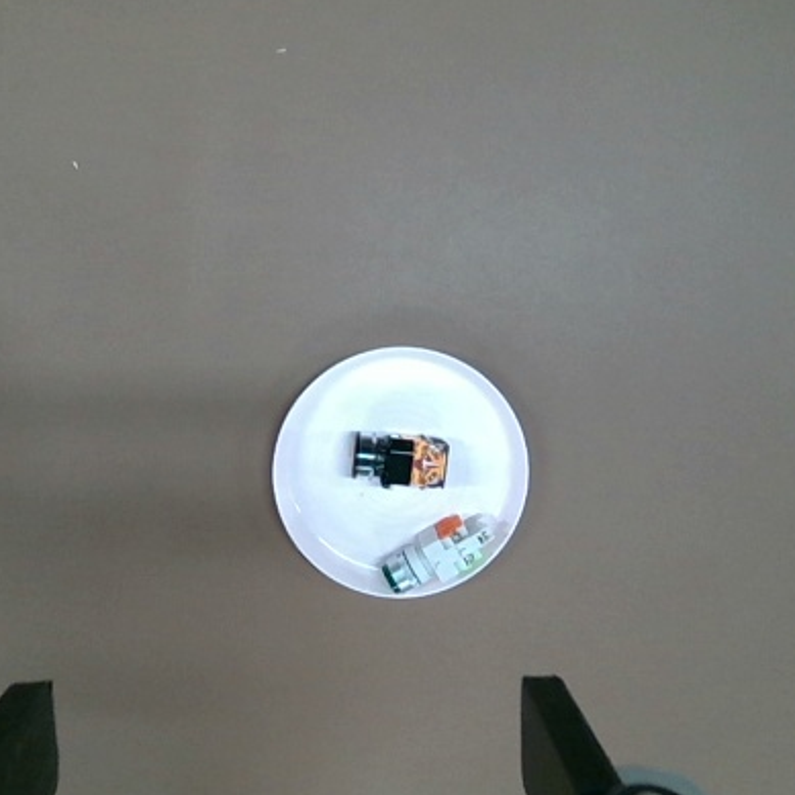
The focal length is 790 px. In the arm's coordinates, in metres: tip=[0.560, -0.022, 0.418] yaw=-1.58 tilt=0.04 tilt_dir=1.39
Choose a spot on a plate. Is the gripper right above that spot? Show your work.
Plate: pixel (346, 524)
Where the gripper would land: (340, 424)
Error right in the image: about 0.004 m
Error up in the image: about -0.076 m
Image right, in the arm's axes = (cos(yaw), sin(yaw)) = (cos(-1.58), sin(-1.58)) = (-0.009, -1.000)
Image up, in the arm's axes = (-sin(yaw), cos(yaw)) = (1.000, -0.009)
Move = error right * image right + error up * image up = 0.004 * (-0.009, -1.000) + (-0.076) * (1.000, -0.009) = (-0.076, -0.003) m
Target = tip + move = (0.560, -0.022) + (-0.076, -0.003) = (0.484, -0.025) m
Length of the move = sqrt((-0.076)^2 + (-0.003)^2) = 0.076 m
Lined up (within 0.02 m)? 0.076 >= 0.02, so no
